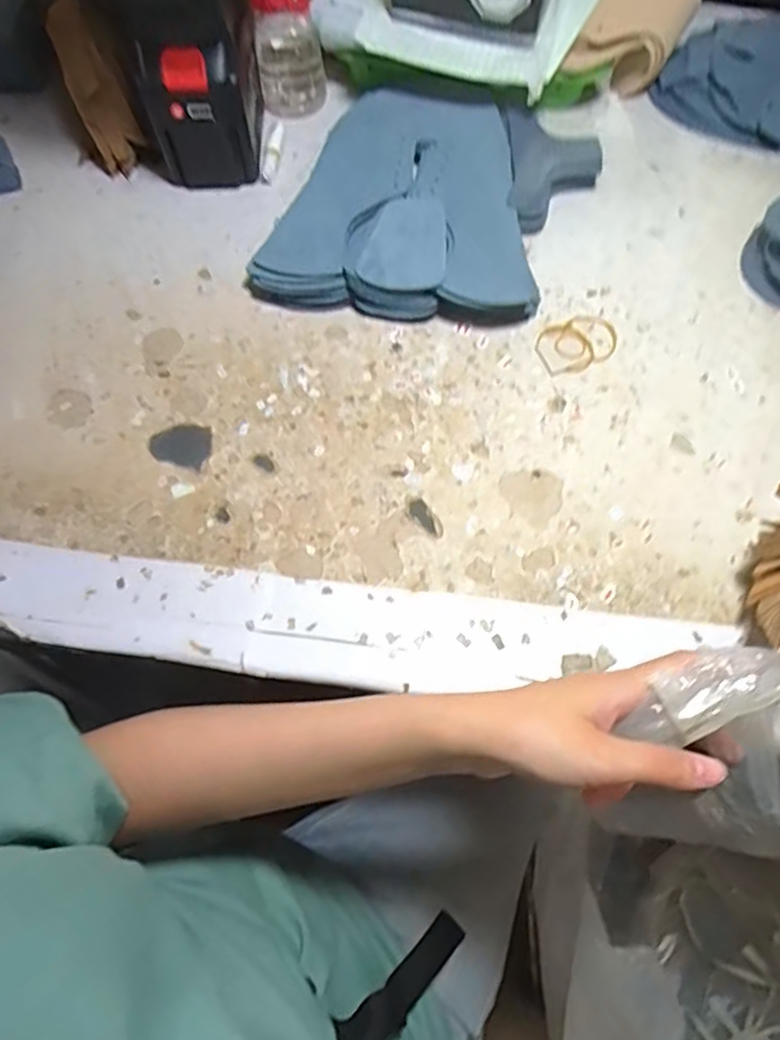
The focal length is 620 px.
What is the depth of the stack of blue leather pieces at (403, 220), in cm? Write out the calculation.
Edge pixels: (247, 283), (599, 145)
Physical size ~ 30.2 cm
Apparent size = sqrt((599 - 247)**2 + (283 - 145)**2) = 378 px
Depth = focal length * physical size / apparent size = 620 * 30.2 / 378 = 49.5 cm
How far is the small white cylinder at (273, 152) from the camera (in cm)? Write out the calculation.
Edge pixels: (278, 120), (266, 184)
Physical size ~ 5.6 cm
Apparent size = sqrt((278 - 266)**2 + (184 - 120)**2) = 65 px
Depth = focal length * physical size / apparent size = 620 * 5.6 / 65 = 53.4 cm
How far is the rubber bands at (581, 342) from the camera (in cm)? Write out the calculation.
Edge pixels: (539, 357), (616, 331)
Physical size ~ 6.0 cm
Apparent size = sqrt((616 - 539)**2 + (357 - 331)**2) = 81 px
Depth = focal length * physical size / apparent size = 620 * 6.0 / 81 = 45.9 cm
